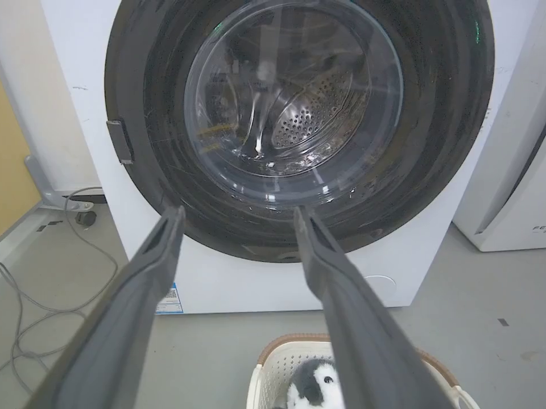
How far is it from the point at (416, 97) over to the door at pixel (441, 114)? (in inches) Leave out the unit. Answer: 1.5
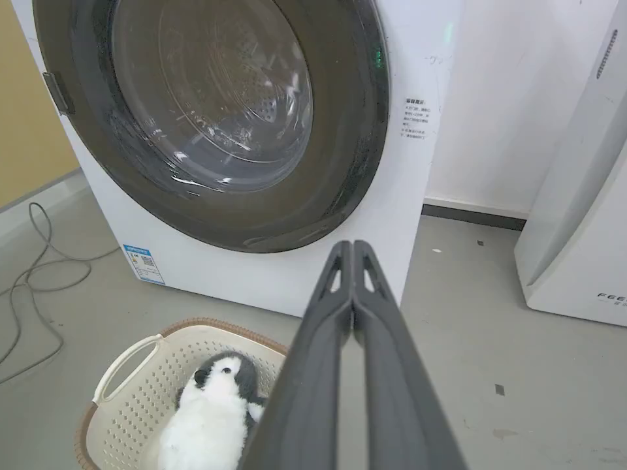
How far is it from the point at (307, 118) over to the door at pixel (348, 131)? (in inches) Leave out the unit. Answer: 4.1
